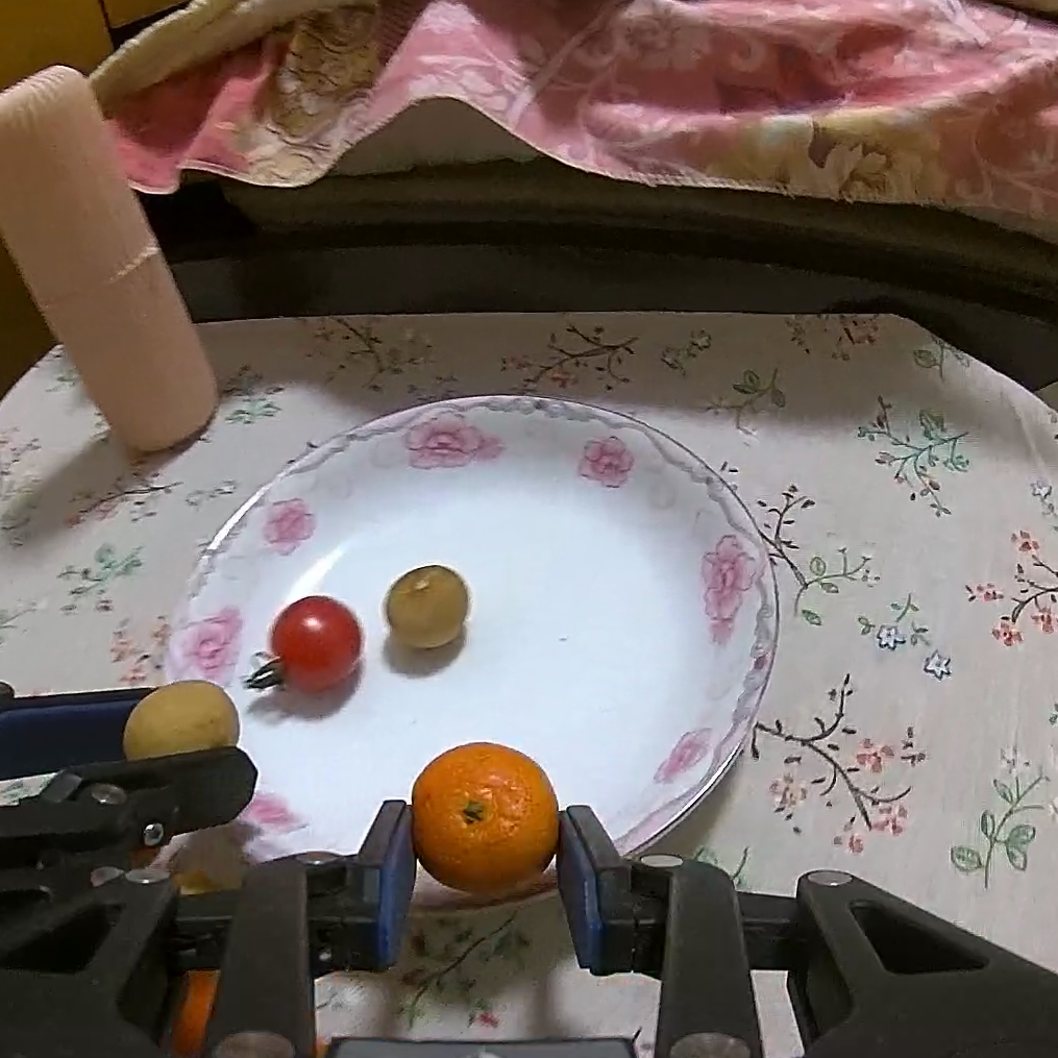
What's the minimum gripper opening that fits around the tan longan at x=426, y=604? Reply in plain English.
It measures about 2.5 centimetres.
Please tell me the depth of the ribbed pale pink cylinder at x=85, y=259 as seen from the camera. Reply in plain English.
It's 25.1 centimetres away.
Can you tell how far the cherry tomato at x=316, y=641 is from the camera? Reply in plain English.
About 22.1 centimetres from the camera.
